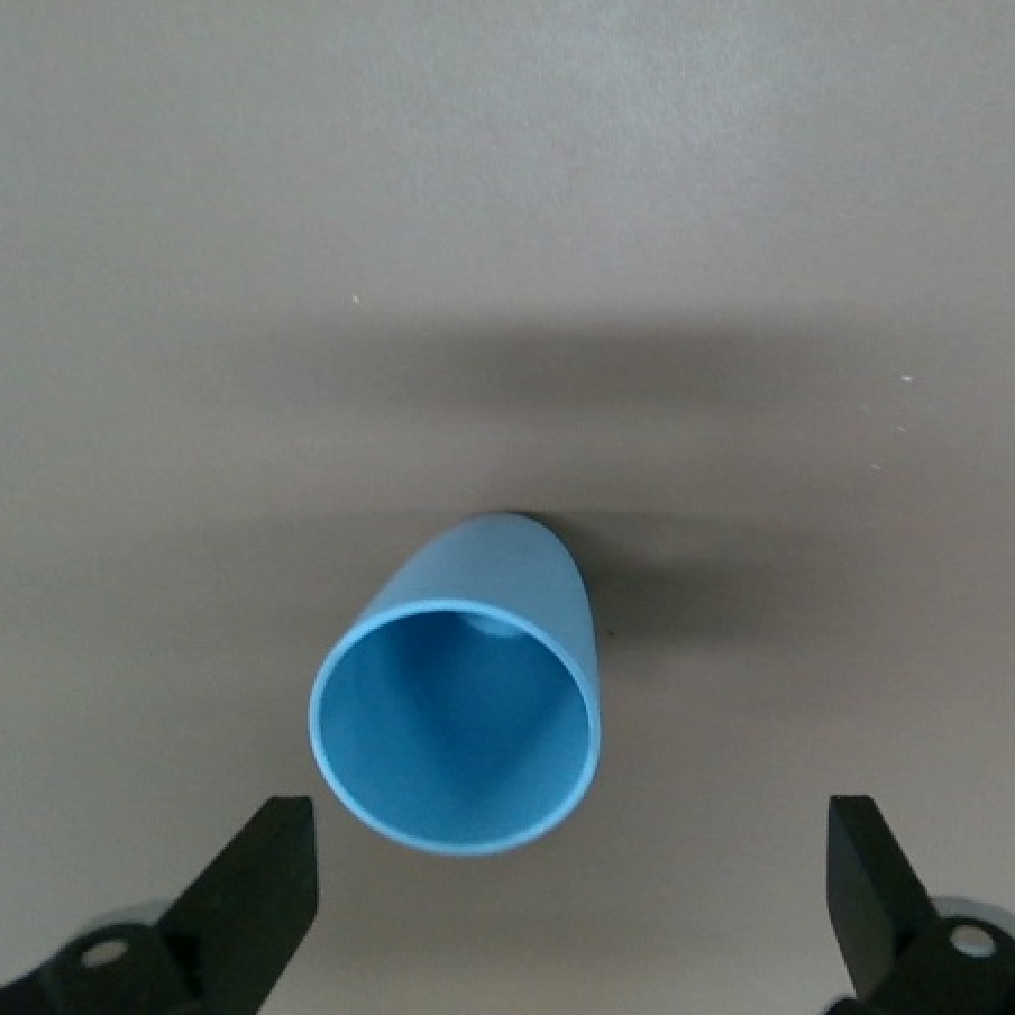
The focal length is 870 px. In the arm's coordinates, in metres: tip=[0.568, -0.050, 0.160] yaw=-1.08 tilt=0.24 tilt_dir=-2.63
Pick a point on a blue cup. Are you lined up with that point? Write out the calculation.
Blue cup: pixel (459, 712)
Spot straight below the gripper: (598, 503)
Offset right in the picture ~ -0.049 m
Offset up in the picture ~ -0.060 m
Picture right, in the arm's axes = (cos(yaw), sin(yaw)) = (cos(-1.08), sin(-1.08)) = (0.471, -0.882)
Picture up, in the arm's axes = (-sin(yaw), cos(yaw)) = (0.882, 0.471)
Move = offset right * picture right + offset up * picture up = -0.049 * (0.471, -0.882) + (-0.060) * (0.882, 0.471) = (-0.076, 0.015) m
New position = tip + move = (0.568, -0.050) + (-0.076, 0.015) = (0.492, -0.035) m
Distance to move = sqrt((-0.076)**2 + 0.015**2) = 0.077 m
Lined up (within 0.02 m)? 0.077 >= 0.02, so no
